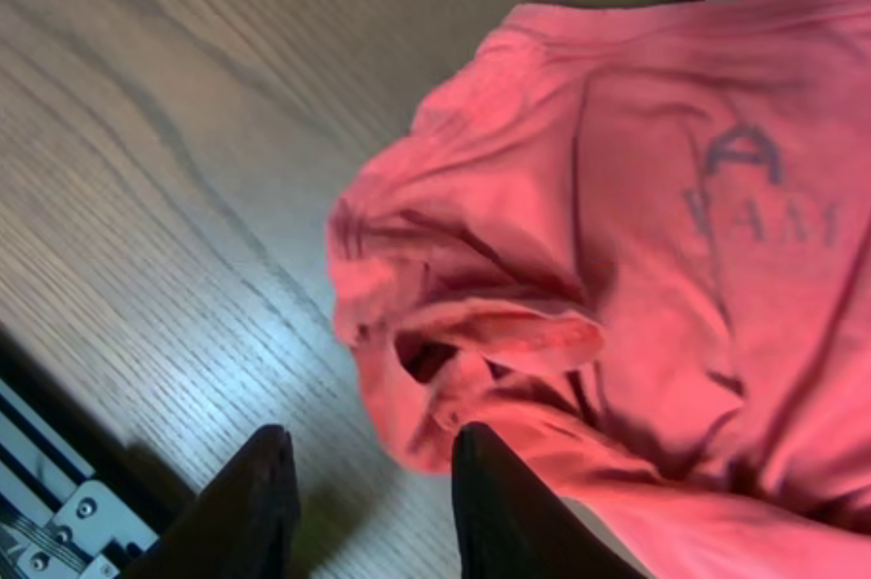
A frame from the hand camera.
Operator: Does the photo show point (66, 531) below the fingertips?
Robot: Yes.
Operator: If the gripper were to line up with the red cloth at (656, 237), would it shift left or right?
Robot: To grasp the red cloth at (656, 237), the jaws have to slide right.
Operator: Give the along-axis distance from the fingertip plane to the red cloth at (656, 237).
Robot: The approach depth from the fingertips to the red cloth at (656, 237) is about 208 mm.
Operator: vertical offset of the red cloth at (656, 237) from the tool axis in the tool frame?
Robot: The gripper's vertical error to the red cloth at (656, 237), expressed in its own frame, is 64 mm down.
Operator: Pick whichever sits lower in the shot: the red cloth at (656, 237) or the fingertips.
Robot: The fingertips are lower in the shot.
